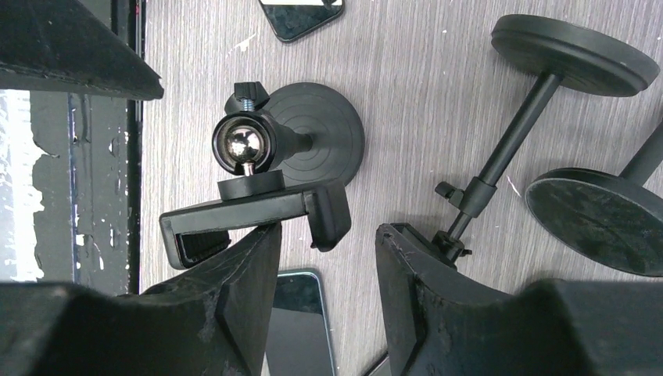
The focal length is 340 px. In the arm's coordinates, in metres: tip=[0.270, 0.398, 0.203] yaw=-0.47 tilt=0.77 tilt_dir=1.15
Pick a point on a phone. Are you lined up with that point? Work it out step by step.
Phone: pixel (295, 16)
Going straight down, the gripper lands at: (326, 227)
Gap right in the picture ≈ -0.040 m
Gap up in the picture ≈ 0.157 m
Picture right, in the arm's axes = (cos(yaw), sin(yaw)) = (cos(-0.47), sin(-0.47)) = (0.892, -0.453)
Picture up, in the arm's axes = (-sin(yaw), cos(yaw)) = (0.453, 0.892)
Move = gap right × picture right + gap up × picture up = -0.040 × (0.892, -0.453) + 0.157 × (0.453, 0.892) = (0.035, 0.158) m
Target = tip + move = (0.270, 0.398) + (0.035, 0.158) = (0.305, 0.556) m
Distance to move = √(0.035² + 0.158²) = 0.162 m
Lined up (within 0.02 m)? 0.162 ≥ 0.02, so no
